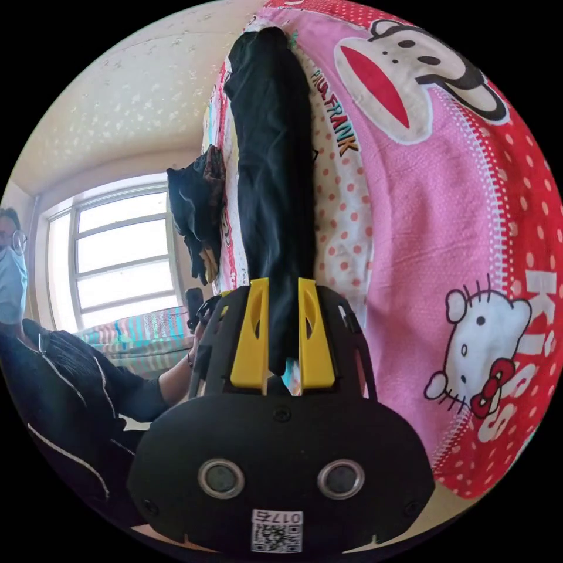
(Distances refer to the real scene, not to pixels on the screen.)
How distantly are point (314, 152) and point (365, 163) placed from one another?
6.3 cm

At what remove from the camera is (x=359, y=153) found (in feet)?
0.33

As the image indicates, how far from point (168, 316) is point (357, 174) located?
137.2cm

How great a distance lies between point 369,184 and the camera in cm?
9.9

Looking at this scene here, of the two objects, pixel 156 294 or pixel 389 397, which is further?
pixel 156 294

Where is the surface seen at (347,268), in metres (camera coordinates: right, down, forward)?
(0.055, -0.015, 0.129)

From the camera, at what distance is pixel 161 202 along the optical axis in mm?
1203

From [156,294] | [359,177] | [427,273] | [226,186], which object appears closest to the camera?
[427,273]

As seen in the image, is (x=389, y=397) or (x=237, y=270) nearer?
(x=389, y=397)

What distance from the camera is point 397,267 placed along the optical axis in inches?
3.41

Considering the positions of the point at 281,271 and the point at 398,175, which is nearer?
the point at 398,175

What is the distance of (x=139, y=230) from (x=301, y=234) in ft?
5.49

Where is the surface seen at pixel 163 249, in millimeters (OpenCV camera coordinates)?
(-1049, -338, 1223)

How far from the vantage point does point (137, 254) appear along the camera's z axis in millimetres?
1098

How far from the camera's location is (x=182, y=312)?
1.13 metres

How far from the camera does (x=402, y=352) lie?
0.09 metres

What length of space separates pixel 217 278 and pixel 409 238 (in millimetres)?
805

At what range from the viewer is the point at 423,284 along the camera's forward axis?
0.242ft

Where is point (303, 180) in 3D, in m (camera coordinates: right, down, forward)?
(0.023, -0.109, 0.146)

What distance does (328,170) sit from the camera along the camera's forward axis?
126 millimetres

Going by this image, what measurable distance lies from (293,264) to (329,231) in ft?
0.15

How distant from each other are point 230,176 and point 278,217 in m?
0.33

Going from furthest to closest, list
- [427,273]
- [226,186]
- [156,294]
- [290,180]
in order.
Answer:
[156,294]
[226,186]
[290,180]
[427,273]
